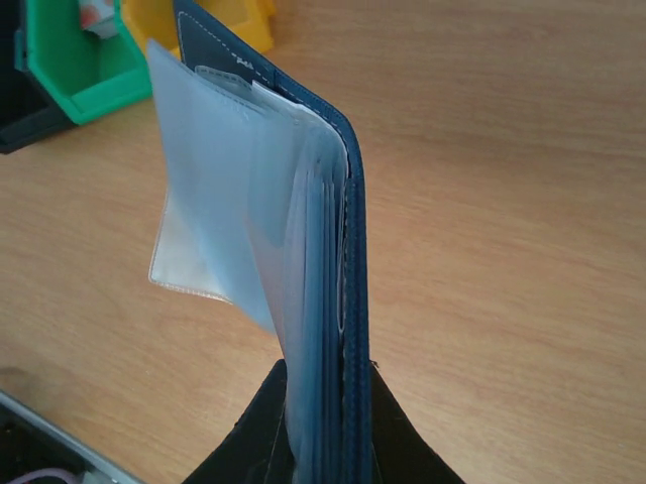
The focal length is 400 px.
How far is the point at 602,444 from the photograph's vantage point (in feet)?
0.85

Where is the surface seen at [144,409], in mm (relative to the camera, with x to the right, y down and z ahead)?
(-171, 167, 385)

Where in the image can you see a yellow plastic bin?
(237, 24)

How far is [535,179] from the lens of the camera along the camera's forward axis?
0.29 meters

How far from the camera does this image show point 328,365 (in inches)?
2.79

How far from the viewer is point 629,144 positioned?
0.909ft

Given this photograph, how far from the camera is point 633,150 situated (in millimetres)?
276

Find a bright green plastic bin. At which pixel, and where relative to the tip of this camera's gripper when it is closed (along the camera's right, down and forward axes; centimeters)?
(86, 61), offset (-26.6, -23.6, 35.0)

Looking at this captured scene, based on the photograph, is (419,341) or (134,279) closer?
(419,341)

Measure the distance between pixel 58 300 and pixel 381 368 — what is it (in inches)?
14.46

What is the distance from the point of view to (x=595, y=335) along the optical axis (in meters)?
0.27

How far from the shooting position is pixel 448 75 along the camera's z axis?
327 mm

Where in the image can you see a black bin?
(12, 125)

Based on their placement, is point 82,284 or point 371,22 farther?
point 82,284

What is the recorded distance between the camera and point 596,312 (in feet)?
0.89

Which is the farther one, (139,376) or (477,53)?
(139,376)

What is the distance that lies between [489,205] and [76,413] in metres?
0.45

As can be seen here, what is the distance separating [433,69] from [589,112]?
122 mm

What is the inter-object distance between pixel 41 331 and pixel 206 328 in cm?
22.1

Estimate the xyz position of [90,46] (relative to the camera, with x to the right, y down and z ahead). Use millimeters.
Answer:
(-267, -224, 456)
